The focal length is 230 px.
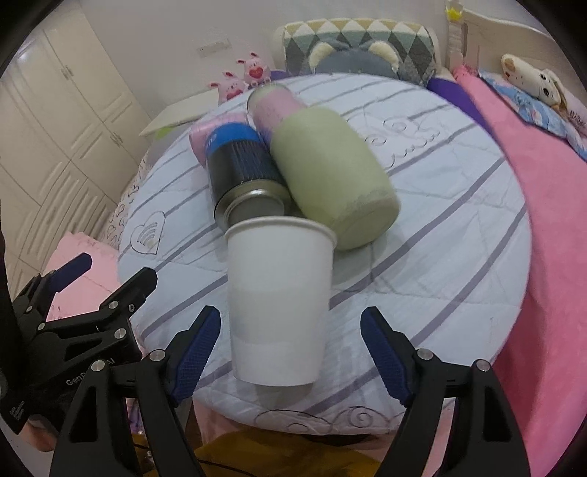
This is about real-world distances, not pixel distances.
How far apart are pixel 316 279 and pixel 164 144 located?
123.9 cm

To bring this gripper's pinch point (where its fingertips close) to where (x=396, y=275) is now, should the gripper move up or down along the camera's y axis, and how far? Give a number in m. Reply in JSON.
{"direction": "up", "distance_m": 0.019}

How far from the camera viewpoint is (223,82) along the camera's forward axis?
55.2 cm

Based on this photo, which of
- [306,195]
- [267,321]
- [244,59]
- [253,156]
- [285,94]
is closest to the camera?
[267,321]

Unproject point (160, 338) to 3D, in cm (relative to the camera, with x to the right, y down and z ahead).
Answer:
(-11.8, 8.0, 17.3)

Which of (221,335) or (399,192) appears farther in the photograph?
(399,192)

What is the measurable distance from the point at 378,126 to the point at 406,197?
4.83 inches

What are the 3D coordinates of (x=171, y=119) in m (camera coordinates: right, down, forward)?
(-0.727, -0.814, 1.088)

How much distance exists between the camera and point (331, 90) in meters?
0.308

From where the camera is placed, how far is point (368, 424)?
0.113 m

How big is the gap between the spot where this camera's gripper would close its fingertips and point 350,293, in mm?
52

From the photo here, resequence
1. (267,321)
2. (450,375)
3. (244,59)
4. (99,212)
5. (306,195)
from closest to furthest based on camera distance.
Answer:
(450,375) < (267,321) < (306,195) < (244,59) < (99,212)

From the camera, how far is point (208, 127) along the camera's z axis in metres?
0.218

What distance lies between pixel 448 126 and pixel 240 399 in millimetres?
379

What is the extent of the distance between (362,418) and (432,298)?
0.097 meters

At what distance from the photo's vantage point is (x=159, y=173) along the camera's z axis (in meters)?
0.304

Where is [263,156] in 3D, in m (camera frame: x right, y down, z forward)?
(-0.021, -0.081, 0.179)

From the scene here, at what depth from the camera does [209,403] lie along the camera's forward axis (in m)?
0.146

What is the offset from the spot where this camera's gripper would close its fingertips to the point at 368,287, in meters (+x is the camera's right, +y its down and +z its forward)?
(0.056, -0.010, 0.026)

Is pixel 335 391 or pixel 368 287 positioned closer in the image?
pixel 335 391

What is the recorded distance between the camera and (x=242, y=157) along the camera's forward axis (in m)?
0.170

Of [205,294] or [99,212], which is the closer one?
[205,294]

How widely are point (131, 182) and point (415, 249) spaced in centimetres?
205.2

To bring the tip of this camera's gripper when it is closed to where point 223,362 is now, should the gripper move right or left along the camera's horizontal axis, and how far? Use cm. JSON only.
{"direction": "left", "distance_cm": 5.2}

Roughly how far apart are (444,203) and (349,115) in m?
0.179

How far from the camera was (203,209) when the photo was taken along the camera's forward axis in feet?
0.769

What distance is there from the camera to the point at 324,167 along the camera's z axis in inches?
5.45
